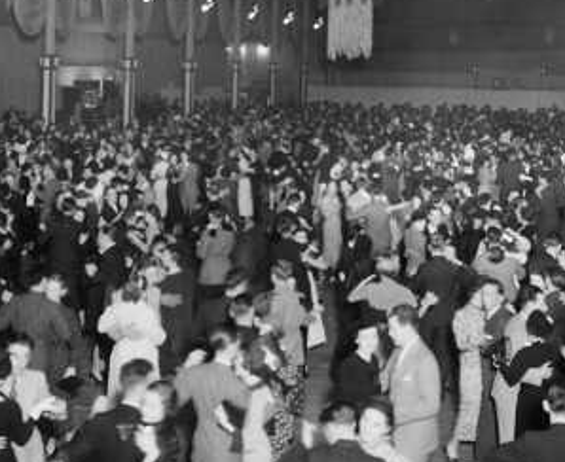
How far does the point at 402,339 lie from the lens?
6936mm

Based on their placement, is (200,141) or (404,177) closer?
(404,177)

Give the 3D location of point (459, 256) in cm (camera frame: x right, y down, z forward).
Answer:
(158, 23, 1220)

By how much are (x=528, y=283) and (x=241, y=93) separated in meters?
31.8

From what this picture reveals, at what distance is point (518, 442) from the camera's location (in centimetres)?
526

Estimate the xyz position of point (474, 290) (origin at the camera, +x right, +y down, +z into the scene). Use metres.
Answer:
(1.24, 0.38, 8.76)

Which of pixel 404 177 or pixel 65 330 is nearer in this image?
pixel 65 330

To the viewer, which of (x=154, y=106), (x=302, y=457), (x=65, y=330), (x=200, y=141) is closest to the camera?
(x=302, y=457)

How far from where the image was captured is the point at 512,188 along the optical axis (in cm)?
1856

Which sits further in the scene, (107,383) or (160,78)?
(160,78)

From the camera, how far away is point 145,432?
562cm

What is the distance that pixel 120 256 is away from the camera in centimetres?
1048

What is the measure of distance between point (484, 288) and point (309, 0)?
36709 millimetres

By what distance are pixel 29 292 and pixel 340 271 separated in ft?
22.2

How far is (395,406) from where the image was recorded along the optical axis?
6863 mm

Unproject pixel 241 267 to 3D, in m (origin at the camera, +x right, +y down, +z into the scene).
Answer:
(-0.33, 0.30, 10.87)

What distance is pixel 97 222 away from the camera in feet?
40.7

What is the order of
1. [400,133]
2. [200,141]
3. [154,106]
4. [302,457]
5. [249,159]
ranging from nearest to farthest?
[302,457]
[249,159]
[200,141]
[400,133]
[154,106]

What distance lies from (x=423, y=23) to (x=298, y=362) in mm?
35427

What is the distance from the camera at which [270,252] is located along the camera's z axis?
11264mm

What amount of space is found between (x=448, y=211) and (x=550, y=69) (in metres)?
29.9

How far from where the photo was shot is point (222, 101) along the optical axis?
37.9 m

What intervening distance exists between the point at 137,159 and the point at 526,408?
1158 centimetres
